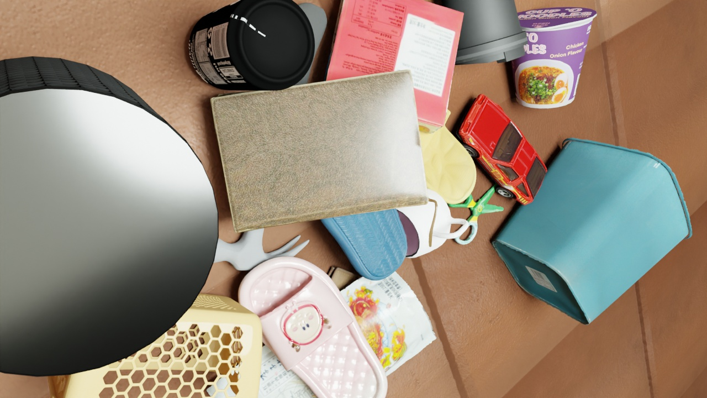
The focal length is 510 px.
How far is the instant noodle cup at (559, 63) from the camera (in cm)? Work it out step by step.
Endpoints: (553, 7), (553, 108)
Actual size ≈ 14.5 cm
Size in the image = 108 − 7 = 101 px
Distance from the camera = focal length × actual size ÷ size in the image = 510 × 14.5 ÷ 101 = 73.2 cm
